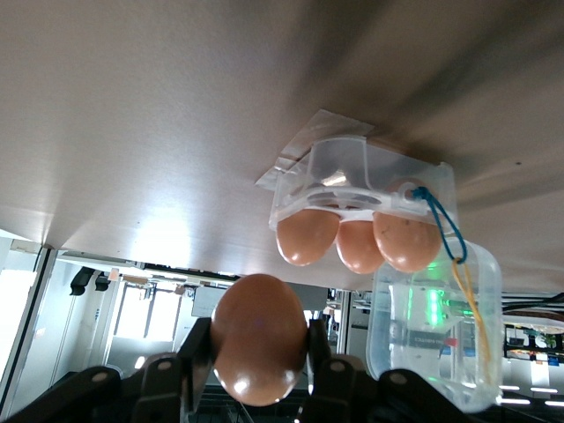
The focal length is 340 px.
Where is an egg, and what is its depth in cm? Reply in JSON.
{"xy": [259, 330], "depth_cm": 13.6}
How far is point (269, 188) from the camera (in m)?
0.279
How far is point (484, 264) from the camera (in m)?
0.201
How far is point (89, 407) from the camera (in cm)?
9.7
